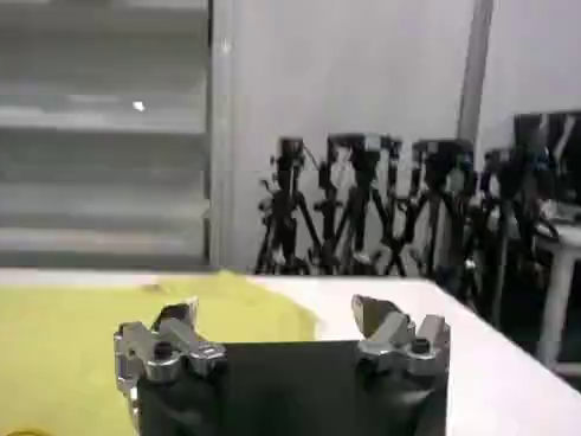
pixel (483,350) distance from lens ... 0.46 metres.
pixel (18,21) range from camera ... 1.36 metres.
distance from camera to pixel (399,218) ... 1.50 metres.
lens-to-pixel (255,205) distance ... 1.72 metres.
lens-to-pixel (43,145) distance ... 1.43 metres.
pixel (536,269) distance from lens ... 1.36 metres.
